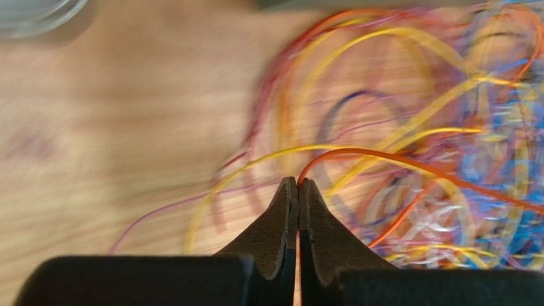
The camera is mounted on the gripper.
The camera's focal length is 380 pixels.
lens-to-pixel (381, 8) distance:
198 millimeters
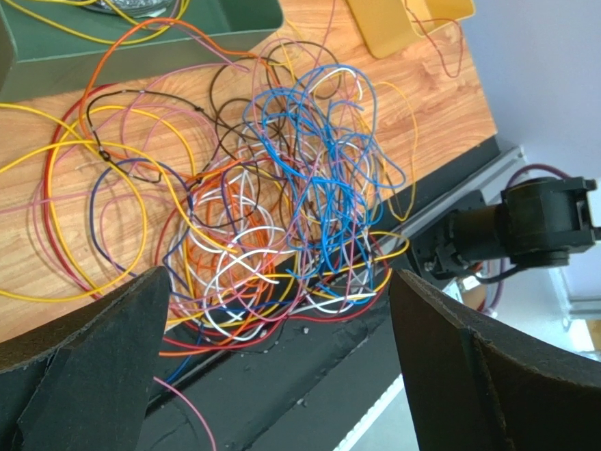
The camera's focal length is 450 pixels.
lens-to-pixel (14, 20) distance:
256 millimeters
